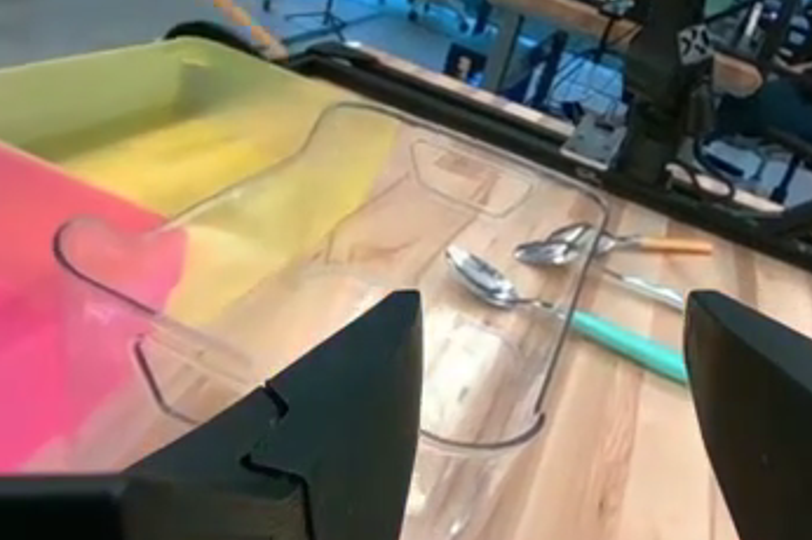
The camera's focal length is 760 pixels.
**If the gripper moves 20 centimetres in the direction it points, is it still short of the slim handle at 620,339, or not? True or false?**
true

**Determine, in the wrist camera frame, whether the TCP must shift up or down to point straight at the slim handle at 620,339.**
down

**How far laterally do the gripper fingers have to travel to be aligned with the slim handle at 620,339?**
right by 7.6 centimetres

